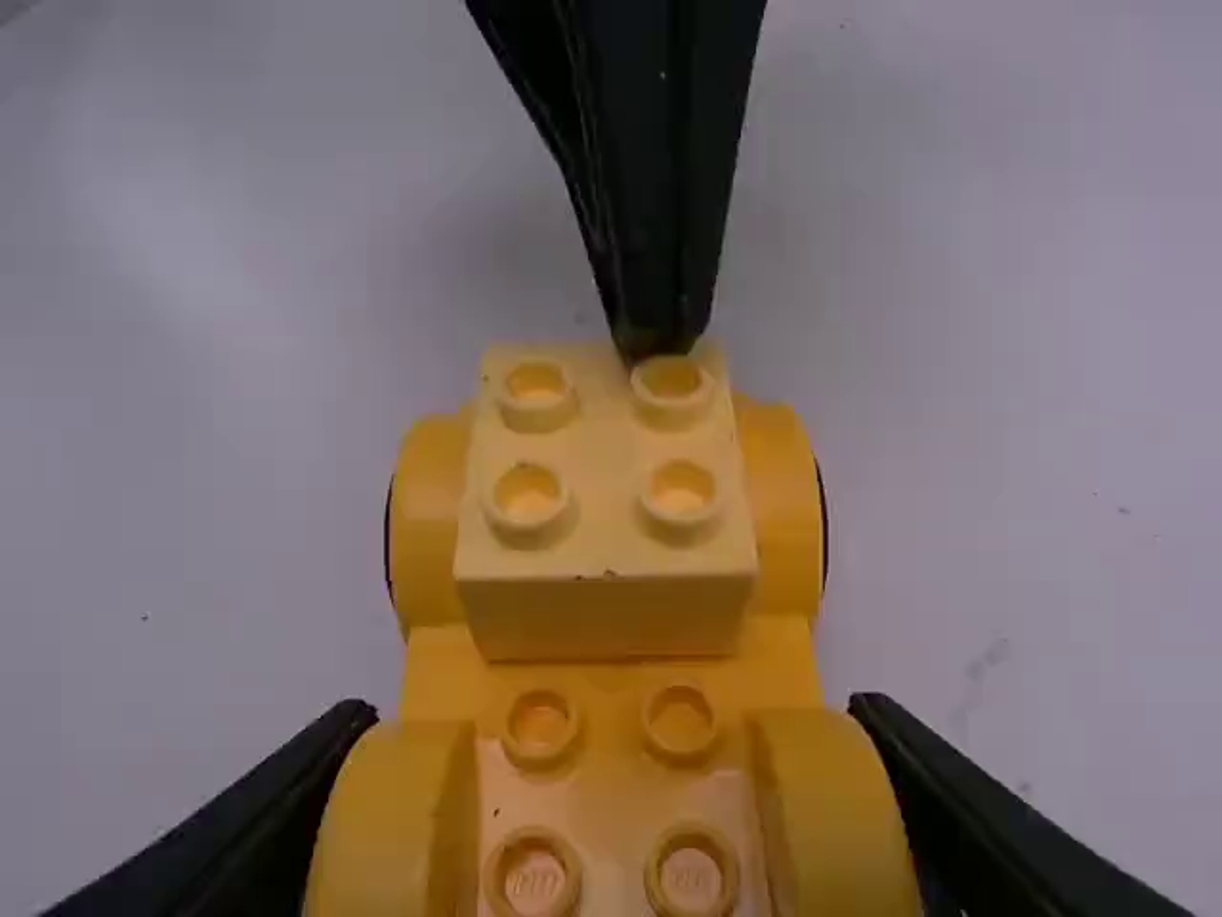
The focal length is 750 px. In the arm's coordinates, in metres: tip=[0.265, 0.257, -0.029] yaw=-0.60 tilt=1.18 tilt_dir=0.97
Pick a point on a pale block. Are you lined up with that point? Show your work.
Pale block: at (606, 556)
Where the gripper would land if lowered vertically: (618, 741)
Gap right in the image ≈ -0.001 m
Gap up in the image ≈ 0.008 m
Image right, in the arm's axes = (cos(yaw), sin(yaw)) = (cos(-0.60), sin(-0.60)) = (0.825, -0.565)
Image up, in the arm's axes = (-sin(yaw), cos(yaw)) = (0.565, 0.825)
Move = gap right * image right + gap up * image up = -0.001 * (0.825, -0.565) + 0.008 * (0.565, 0.825) = (0.004, 0.007) m
Goal = tip + move = (0.265, 0.257) + (0.004, 0.007) = (0.269, 0.264) m
Distance to move = sqrt(0.004^2 + 0.007^2) = 0.008 m
Lined up (within 0.02 m)? 0.008 < 0.02, so yes
